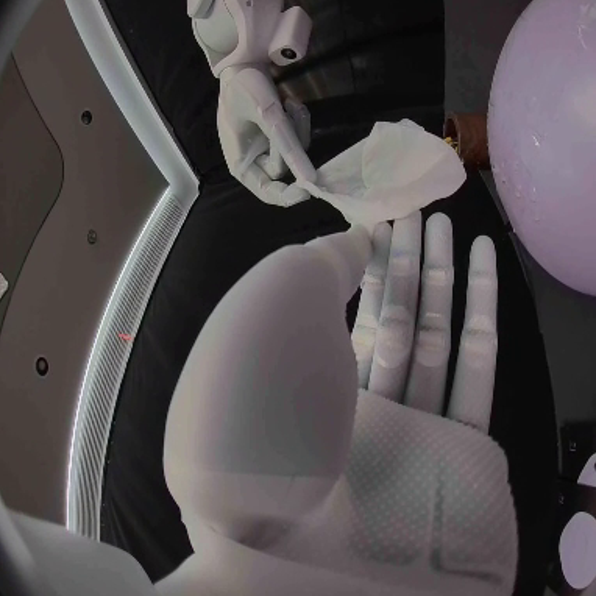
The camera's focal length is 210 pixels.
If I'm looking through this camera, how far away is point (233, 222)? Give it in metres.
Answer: 1.102 metres.
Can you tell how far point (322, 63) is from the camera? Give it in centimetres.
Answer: 82.7 centimetres.
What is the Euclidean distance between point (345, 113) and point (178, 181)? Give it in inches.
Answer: 47.1 inches.
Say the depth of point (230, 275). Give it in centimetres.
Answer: 94.8 centimetres.
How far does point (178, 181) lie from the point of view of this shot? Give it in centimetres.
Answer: 132.8 centimetres.
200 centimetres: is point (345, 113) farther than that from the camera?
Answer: No.
